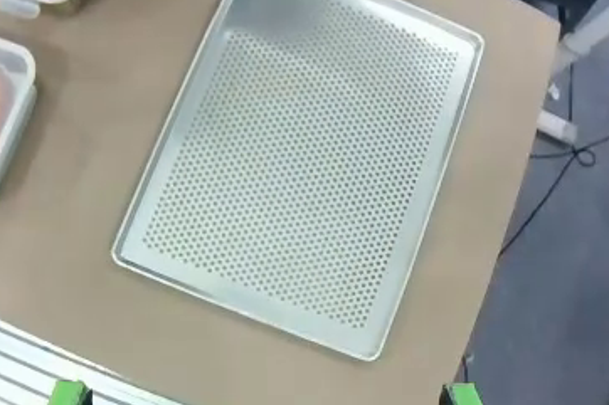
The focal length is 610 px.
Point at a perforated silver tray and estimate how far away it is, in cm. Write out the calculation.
Location: (285, 199)
Edge pixels: (177, 99), (433, 202)
Size in pixels = sqrt((433 - 177)**2 + (202 - 99)**2) = 276 px
Real size ~ 30.8 cm
Depth = focal length * real size / size in pixels = 610 * 30.8 / 276 = 68.1 cm
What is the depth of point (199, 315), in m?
0.641
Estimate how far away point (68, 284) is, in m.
0.635
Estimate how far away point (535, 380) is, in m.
1.579
